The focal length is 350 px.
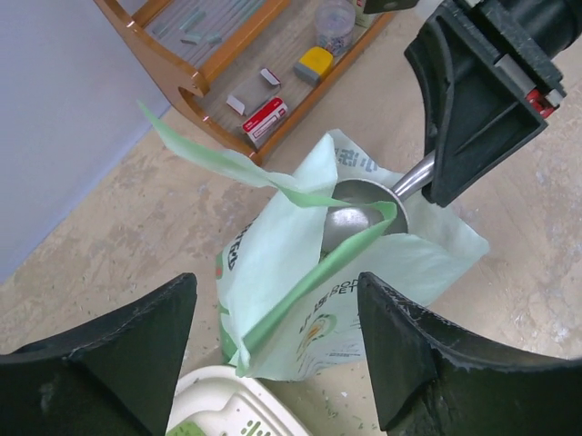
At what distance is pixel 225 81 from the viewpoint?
55.7 centimetres

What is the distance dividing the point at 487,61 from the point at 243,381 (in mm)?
347

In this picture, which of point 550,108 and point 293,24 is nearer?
point 550,108

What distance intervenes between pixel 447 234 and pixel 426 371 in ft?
0.717

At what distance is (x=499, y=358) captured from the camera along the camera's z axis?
0.063m

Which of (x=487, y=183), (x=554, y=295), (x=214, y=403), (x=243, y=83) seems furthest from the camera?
(x=243, y=83)

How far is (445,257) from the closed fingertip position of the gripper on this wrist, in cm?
14.7

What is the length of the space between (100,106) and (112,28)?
0.345ft

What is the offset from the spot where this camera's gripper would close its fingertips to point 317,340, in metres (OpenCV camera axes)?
(0.027, 0.073, 0.143)

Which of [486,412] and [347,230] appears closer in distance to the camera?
[486,412]

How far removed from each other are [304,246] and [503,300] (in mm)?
322

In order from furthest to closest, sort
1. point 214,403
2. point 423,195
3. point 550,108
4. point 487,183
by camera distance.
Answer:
1. point 487,183
2. point 214,403
3. point 423,195
4. point 550,108

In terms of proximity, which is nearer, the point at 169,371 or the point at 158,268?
the point at 169,371

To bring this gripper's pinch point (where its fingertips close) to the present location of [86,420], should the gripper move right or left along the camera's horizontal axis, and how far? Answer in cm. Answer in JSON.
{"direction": "left", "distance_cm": 3.3}

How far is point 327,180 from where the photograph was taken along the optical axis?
241 mm

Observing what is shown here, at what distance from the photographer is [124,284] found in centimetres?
49.9

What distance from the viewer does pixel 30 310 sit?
508 mm

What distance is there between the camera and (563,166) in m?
0.461

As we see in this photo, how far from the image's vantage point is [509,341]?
1.362ft

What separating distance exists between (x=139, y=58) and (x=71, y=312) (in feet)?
1.193

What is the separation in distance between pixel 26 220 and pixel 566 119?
2.526ft

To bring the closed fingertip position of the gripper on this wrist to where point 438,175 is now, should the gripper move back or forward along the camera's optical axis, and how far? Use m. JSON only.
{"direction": "forward", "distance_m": 0.096}

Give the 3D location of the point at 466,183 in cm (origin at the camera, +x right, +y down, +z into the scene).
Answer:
(11.9, -2.6, 24.4)

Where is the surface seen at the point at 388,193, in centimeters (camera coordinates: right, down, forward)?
(6.6, -2.0, 25.2)

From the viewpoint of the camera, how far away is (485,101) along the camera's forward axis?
9.06 inches

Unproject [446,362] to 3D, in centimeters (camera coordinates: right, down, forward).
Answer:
(2.8, 2.6, 6.5)

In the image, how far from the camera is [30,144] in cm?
44.5
